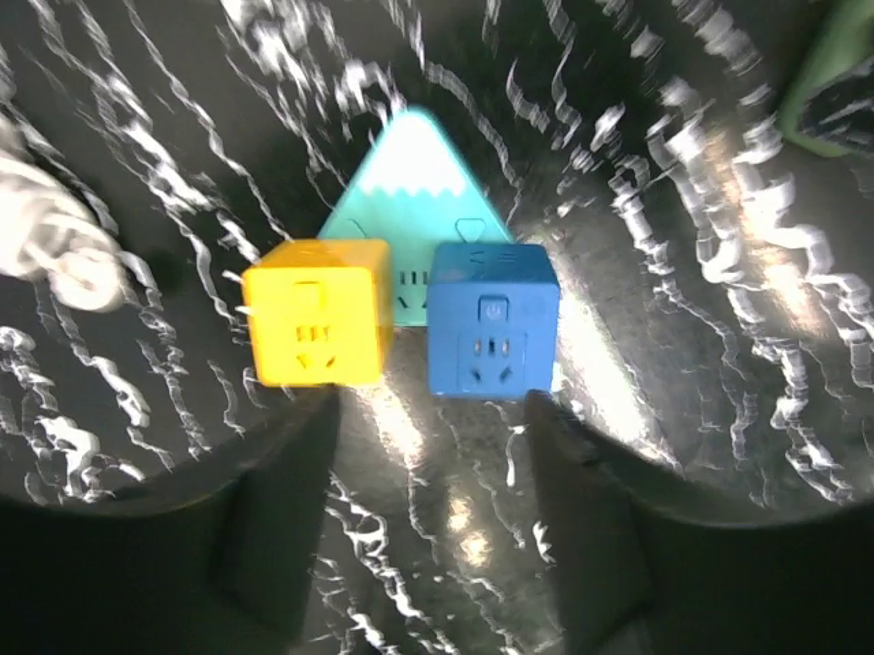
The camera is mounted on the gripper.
Suppose something hits the cube at (317, 296) on the side next to the blue plug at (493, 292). Does the cube at (317, 296) move left or right in the image?
A: right
B: left
Answer:
B
Viewed from the camera, which direction does the blue plug move if it trades places with the cube at (317, 296): right or left?
A: left
B: right
Answer:
A
